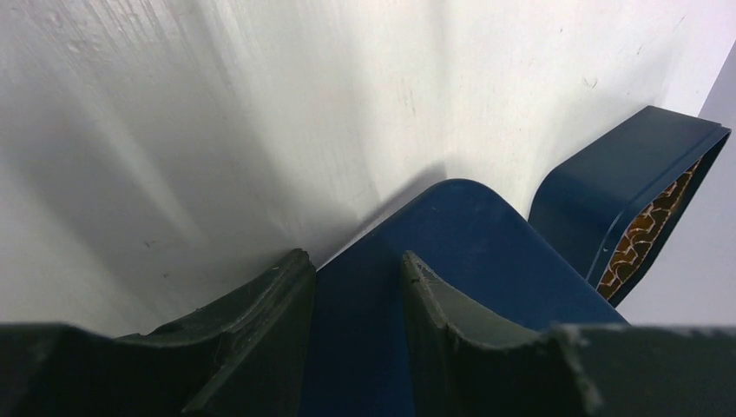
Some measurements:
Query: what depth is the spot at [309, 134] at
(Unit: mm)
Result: The spot at [309, 134] sits about 125 mm away.
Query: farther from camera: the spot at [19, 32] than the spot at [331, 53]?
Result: no
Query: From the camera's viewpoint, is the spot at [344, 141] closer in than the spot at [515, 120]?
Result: yes
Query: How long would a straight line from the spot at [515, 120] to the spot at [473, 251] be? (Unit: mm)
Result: They're about 84 mm apart.
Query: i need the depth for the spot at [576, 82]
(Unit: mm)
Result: Roughly 226 mm from the viewpoint.
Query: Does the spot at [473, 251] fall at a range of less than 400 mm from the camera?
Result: yes
